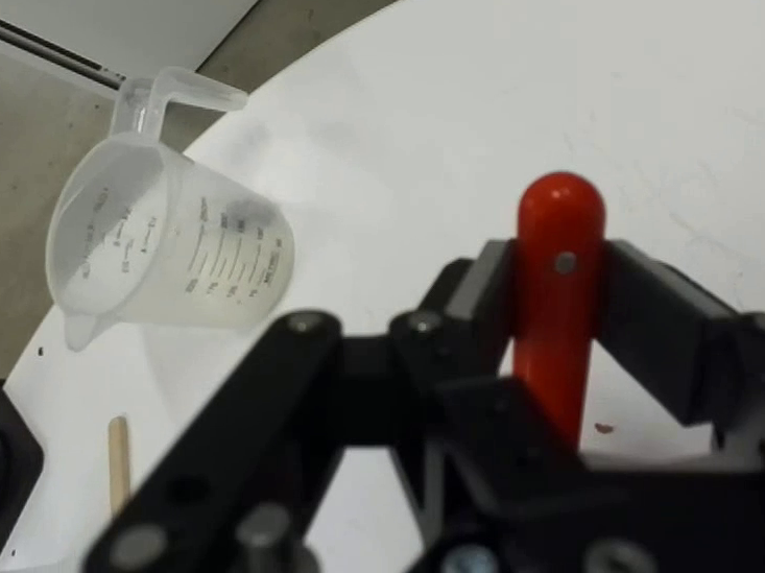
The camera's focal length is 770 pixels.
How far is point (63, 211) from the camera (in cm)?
35.2
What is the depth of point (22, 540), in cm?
44.2
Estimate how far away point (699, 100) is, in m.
0.28
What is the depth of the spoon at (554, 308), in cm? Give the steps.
Physical span ≈ 1.6 cm
Edges: (518, 306), (596, 312)
Span in the image = √((596 − 518)² + (312 − 306)²) = 78 px
Depth = focal length × physical span / span in the image = 770 × 1.6 / 78 = 15.8 cm
